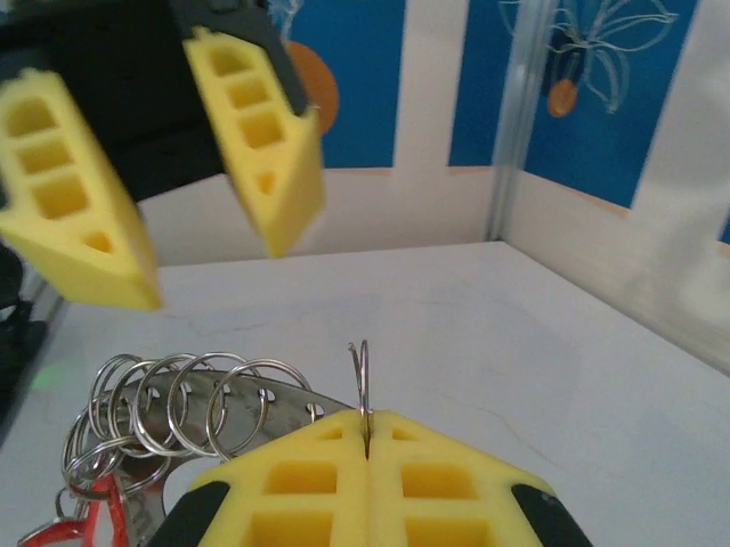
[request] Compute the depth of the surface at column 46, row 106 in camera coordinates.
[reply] 11.0 cm
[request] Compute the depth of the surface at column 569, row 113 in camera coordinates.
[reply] 72.2 cm
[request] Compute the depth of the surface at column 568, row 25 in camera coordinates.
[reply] 70.9 cm
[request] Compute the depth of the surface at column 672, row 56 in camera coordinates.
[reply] 56.0 cm
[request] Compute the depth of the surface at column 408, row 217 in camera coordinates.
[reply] 84.3 cm
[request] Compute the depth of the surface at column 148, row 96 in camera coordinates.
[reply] 14.7 cm
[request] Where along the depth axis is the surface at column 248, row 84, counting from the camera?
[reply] 12.1 cm
